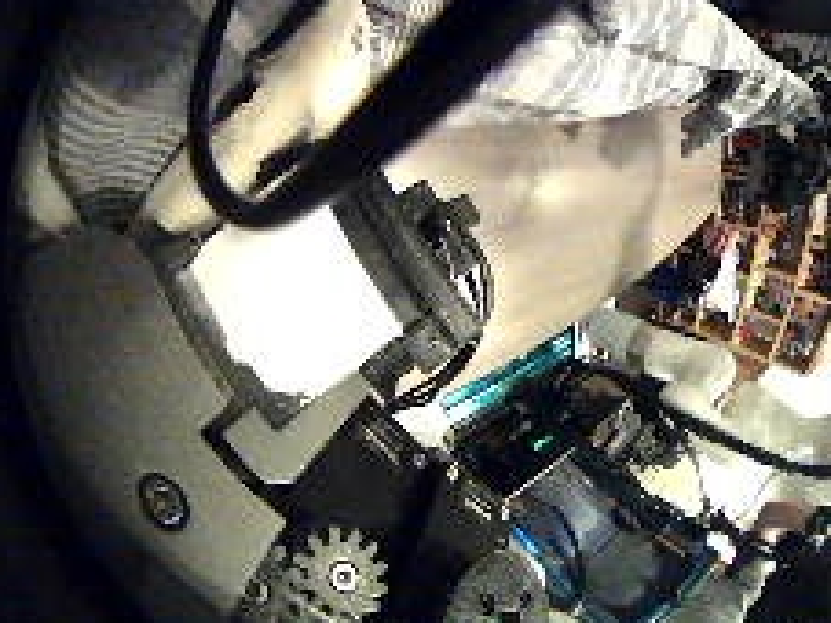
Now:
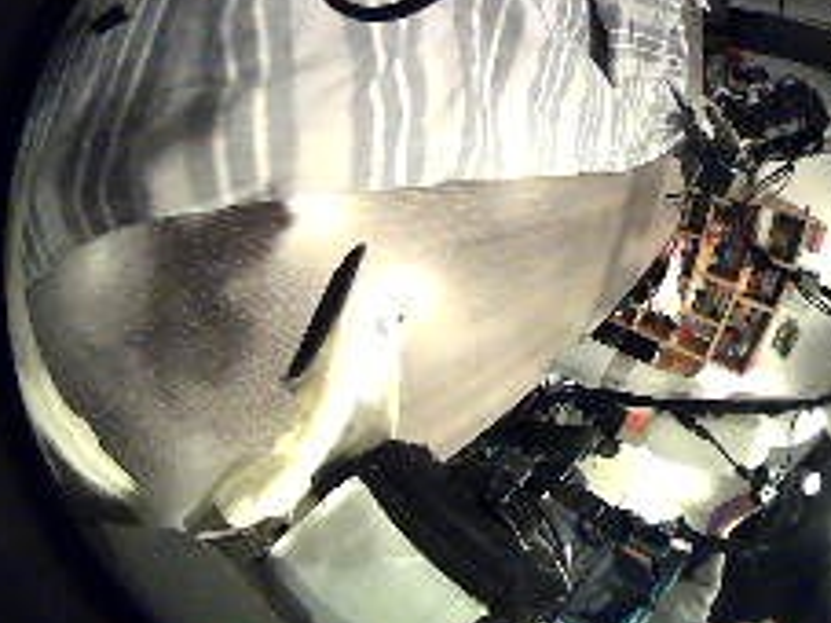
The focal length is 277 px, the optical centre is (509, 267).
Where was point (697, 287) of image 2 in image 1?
[757, 284]
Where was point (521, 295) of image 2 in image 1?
[526, 239]
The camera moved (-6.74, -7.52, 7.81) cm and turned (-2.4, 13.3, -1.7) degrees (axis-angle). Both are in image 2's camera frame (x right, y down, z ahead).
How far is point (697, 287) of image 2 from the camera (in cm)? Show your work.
Match in image 1: (757, 284)
Lens distortion: too large to triangulate
Estimated depth ≈ 208.9 cm
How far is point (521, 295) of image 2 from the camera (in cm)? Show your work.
Match in image 1: (526, 239)
Lens distortion: small
Without the rotation = (526, 239) rotated by (2.4, -13.3, 1.7) degrees = (462, 226)
Shift in y = 226 - 295 = -69 px
Pixels from centre = 226 - 267 = -41 px
Depth = (focal length · move down - pixels from centre · move ahead) / shift = (277 · (-7.52) - (-41) · 7.81) / (-69) = (-2083.04 - (-320.21)) / (-69) = -1762.83 / (-69) = 25.5 cm
